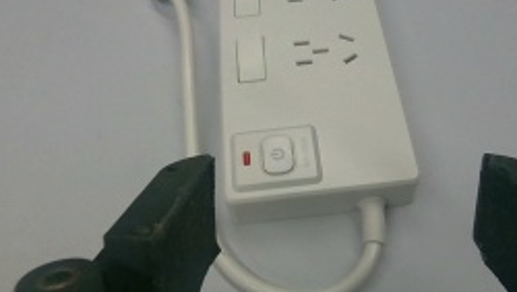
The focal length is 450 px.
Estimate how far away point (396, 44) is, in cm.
25.8
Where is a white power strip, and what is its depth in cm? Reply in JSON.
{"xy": [317, 154], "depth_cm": 19.7}
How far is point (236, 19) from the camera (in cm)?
23.9
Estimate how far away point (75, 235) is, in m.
0.211
